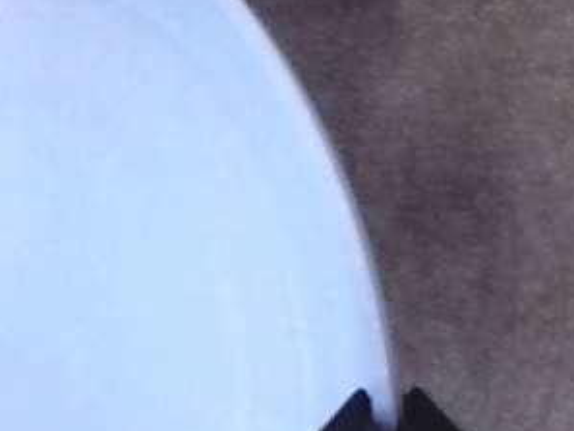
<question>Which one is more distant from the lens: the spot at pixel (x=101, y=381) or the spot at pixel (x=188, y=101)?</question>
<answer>The spot at pixel (x=101, y=381).</answer>
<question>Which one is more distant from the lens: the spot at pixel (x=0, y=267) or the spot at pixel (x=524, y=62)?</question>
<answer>The spot at pixel (x=524, y=62).</answer>
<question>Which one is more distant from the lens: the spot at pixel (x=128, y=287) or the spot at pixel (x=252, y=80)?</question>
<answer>The spot at pixel (x=128, y=287).</answer>
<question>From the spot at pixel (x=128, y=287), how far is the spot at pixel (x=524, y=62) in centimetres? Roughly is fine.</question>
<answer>11 cm.</answer>
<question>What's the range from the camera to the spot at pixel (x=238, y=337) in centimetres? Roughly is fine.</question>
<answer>15 cm.</answer>
